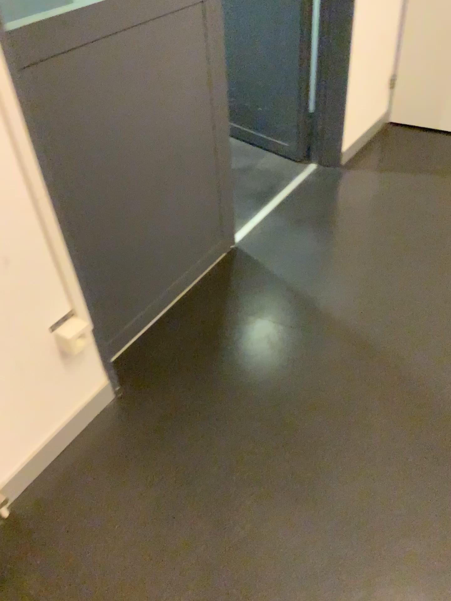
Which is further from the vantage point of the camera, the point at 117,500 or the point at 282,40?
the point at 282,40

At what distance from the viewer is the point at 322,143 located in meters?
2.65

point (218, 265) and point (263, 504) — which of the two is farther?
point (218, 265)

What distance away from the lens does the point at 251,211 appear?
2416mm

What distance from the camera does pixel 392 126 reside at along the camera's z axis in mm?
3127

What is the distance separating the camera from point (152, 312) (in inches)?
74.4

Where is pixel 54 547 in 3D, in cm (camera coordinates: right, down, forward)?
(-43, 64, 128)

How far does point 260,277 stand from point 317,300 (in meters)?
0.26

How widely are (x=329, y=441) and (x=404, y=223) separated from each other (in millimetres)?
1205

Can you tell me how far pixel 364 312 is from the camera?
6.08ft

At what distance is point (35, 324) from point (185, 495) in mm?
603

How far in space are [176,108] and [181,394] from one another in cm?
93

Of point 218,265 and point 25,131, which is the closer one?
point 25,131

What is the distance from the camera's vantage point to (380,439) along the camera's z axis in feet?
4.74

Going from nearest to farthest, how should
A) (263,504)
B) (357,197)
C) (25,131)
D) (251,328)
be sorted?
1. (25,131)
2. (263,504)
3. (251,328)
4. (357,197)

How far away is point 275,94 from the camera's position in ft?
8.81

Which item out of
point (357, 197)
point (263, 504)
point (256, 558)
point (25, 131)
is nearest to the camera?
point (25, 131)

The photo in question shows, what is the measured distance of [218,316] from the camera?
1883mm

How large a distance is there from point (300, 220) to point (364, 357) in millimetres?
868

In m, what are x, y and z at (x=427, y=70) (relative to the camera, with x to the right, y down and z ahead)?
(1.15, -1.27, 2.85)

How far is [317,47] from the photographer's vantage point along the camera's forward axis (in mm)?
2418

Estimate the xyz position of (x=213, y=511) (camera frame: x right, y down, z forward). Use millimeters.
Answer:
(-28, 569, 1315)

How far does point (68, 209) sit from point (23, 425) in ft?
1.91
